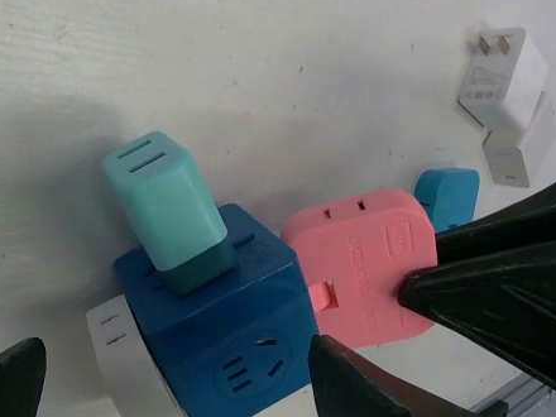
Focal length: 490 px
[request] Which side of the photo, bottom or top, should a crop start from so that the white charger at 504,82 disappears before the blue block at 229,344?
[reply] top
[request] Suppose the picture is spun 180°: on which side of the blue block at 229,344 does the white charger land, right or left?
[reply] left
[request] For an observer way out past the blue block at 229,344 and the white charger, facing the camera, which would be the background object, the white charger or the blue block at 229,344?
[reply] the blue block
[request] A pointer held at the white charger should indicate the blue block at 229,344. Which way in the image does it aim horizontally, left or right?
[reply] left
